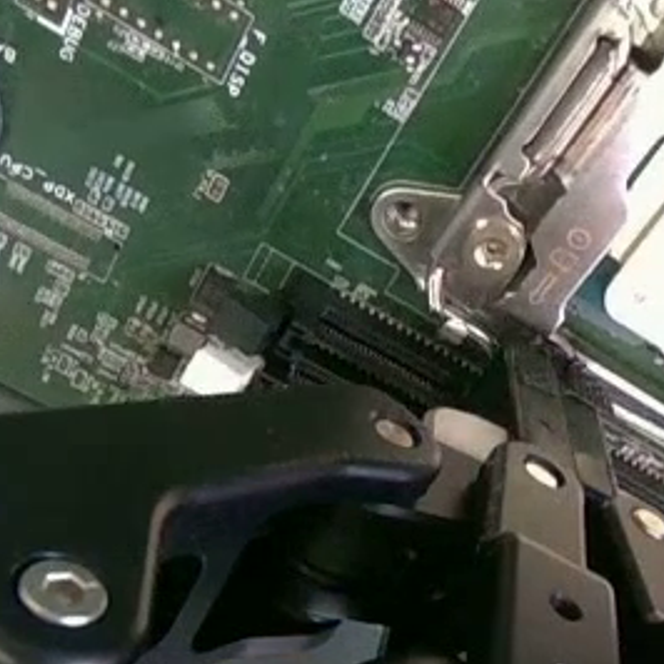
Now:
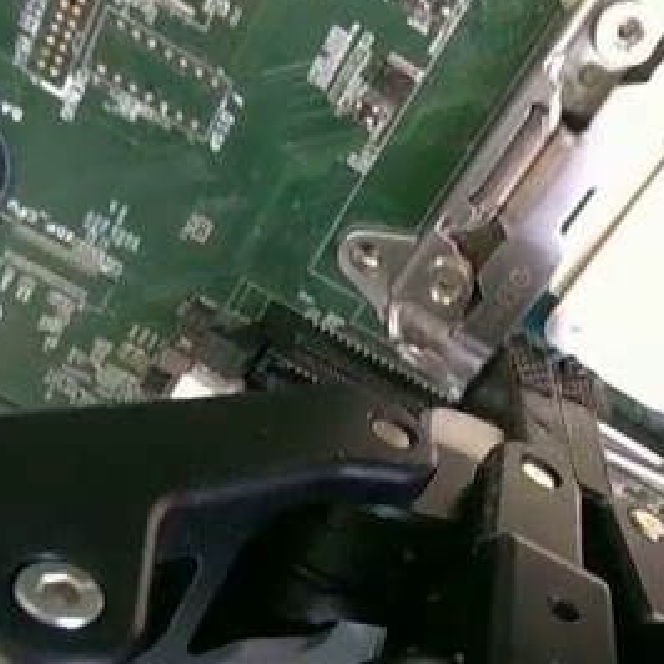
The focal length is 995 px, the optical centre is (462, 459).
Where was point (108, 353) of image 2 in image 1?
[112, 329]
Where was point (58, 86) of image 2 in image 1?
[56, 21]
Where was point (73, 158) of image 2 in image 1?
[73, 105]
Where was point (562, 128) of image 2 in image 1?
[632, 65]
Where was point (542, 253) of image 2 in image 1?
[605, 211]
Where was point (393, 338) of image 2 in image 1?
[431, 309]
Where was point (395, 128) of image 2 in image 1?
[439, 68]
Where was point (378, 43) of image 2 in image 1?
out of view
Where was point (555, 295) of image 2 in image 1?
[617, 260]
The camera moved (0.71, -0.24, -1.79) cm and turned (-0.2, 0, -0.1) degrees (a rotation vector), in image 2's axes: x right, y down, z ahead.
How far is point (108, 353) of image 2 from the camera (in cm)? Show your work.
In image 1: (112, 329)
Lens distortion: small
Without the rotation = (112, 329) rotated by (0.2, 0, 0.1) degrees = (112, 325)
Disparity in y = 325 - 353 = -28 px
Pixels from centre = 325 - 459 = -134 px
Depth = (focal length × move down - pixels from centre × move ahead) / disparity = (995 × (-0.24) - (-134) × (-1.79)) / (-28) = (-238.8 - 239.86) / (-28) = -478.66 / (-28) = 17.1 cm
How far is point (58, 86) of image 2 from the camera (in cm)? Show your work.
In image 1: (56, 21)
Lens distortion: small
Without the rotation = (56, 21) rotated by (0.2, 0, 0.1) degrees = (56, 16)
Disparity in y = 16 - 86 = -70 px
Pixels from centre = 16 - 459 = -443 px
Depth = (focal length × move down - pixels from centre × move ahead) / disparity = (995 × (-0.24) - (-443) × (-1.79)) / (-70) = (-238.8 - 792.97) / (-70) = -1031.77 / (-70) = 14.7 cm
